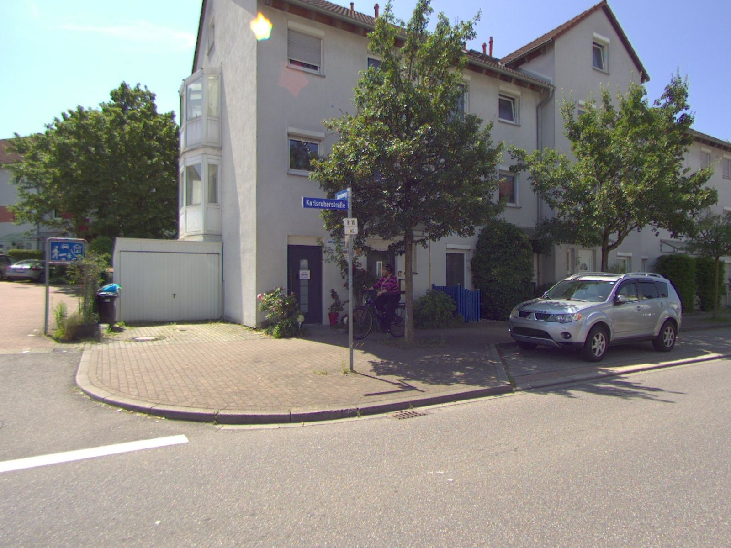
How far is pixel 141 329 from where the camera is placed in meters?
10.8

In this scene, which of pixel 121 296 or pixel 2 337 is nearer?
pixel 2 337

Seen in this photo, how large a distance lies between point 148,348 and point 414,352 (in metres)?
4.89

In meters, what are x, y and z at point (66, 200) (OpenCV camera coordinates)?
(-15.64, -3.71, 23.46)

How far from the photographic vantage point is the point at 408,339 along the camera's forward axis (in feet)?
31.7

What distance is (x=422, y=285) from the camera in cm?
1411

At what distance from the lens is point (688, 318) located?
15510 millimetres

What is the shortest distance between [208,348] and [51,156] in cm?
2066

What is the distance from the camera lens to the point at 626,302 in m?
9.32

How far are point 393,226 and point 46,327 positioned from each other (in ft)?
27.0

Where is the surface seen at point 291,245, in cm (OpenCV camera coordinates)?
(-199, -75, 1207)

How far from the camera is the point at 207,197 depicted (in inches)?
657

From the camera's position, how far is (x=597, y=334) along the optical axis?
8841 millimetres

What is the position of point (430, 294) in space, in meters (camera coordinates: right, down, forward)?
(1.88, 0.56, 13.00)

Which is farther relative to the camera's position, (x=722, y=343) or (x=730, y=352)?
(x=722, y=343)

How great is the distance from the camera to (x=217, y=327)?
1120 centimetres

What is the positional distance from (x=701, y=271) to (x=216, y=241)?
2129 centimetres

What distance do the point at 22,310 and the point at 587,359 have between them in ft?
47.9

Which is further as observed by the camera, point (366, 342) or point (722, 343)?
point (722, 343)

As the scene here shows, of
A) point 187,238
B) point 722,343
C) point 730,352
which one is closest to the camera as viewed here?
point 730,352

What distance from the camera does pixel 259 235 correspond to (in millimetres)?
11495

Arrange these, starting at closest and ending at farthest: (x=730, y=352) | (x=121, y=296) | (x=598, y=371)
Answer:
(x=598, y=371), (x=730, y=352), (x=121, y=296)

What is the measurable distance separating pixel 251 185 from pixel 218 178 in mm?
3865
